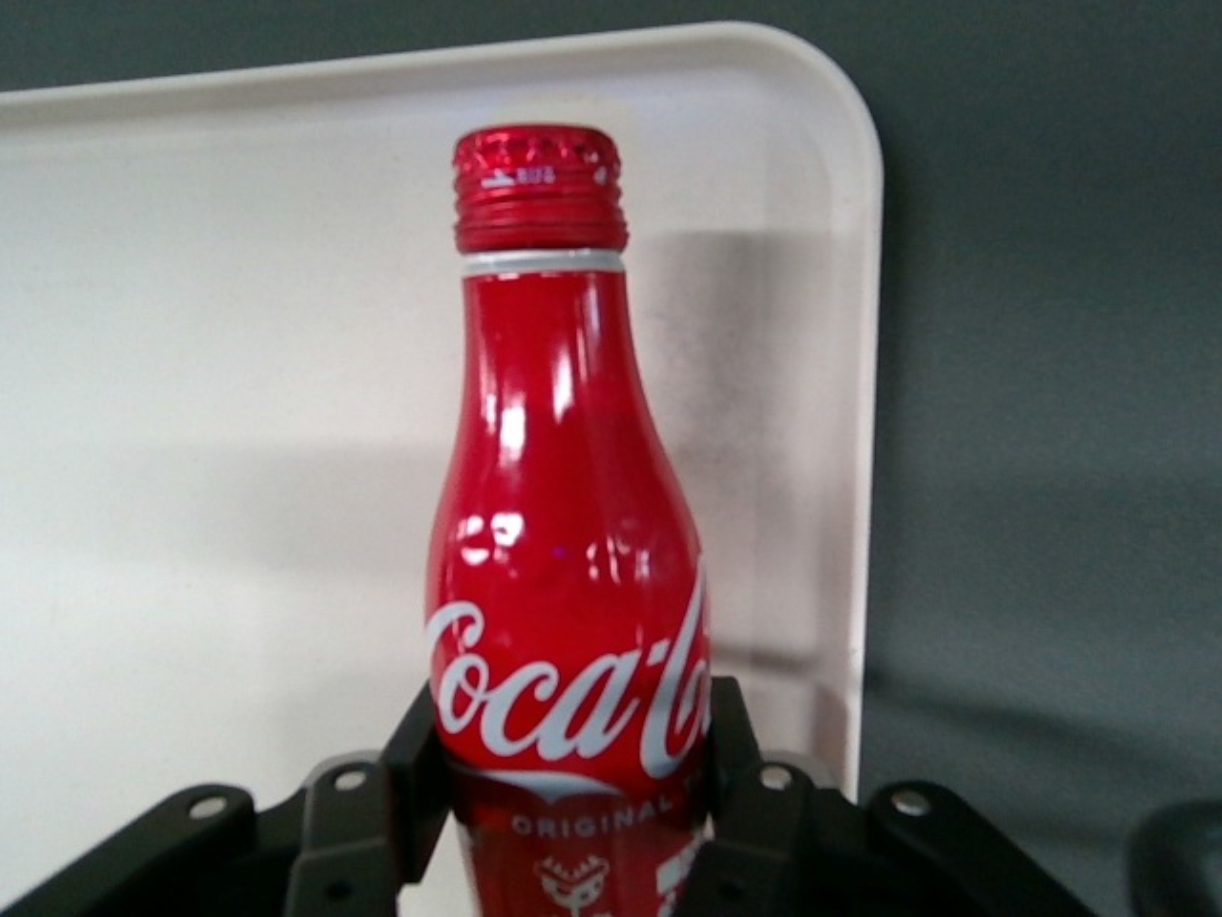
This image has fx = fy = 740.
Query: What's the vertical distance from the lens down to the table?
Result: ~0.185 meters
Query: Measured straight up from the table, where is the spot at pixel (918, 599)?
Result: ~0.000 meters
